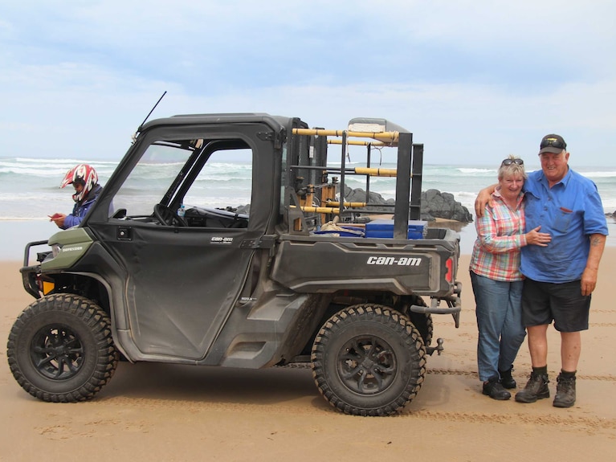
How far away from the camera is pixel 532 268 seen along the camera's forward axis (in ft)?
15.4

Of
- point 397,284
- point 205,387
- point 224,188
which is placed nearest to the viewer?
point 397,284

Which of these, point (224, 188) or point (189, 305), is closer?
point (189, 305)

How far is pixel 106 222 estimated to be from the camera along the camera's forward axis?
15.3 ft

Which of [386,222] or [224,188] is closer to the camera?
[386,222]

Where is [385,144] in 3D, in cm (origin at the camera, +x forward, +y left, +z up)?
(451, -52, 58)

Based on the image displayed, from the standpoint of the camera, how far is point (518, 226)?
4730 millimetres

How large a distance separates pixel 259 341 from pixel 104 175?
3009cm

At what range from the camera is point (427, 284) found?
427cm

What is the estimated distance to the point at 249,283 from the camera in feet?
14.8

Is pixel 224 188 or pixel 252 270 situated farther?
pixel 224 188

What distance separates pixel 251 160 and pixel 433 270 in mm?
1407

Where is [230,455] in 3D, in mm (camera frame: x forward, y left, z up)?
(3771, 434, -1254)

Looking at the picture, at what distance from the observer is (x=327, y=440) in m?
4.00

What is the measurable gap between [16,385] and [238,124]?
101 inches

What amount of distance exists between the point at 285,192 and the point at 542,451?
87.0 inches

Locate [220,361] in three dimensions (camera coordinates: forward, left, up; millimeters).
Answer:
(4487, 581, -863)

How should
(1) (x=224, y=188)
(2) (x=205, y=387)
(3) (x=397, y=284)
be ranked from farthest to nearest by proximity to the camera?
(1) (x=224, y=188) > (2) (x=205, y=387) > (3) (x=397, y=284)

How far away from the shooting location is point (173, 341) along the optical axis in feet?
15.1

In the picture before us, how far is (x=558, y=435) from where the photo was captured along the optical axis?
13.4 ft

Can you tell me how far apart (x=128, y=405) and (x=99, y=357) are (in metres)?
0.38

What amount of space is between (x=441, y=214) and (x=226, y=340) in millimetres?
16198

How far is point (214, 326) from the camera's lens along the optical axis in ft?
14.9
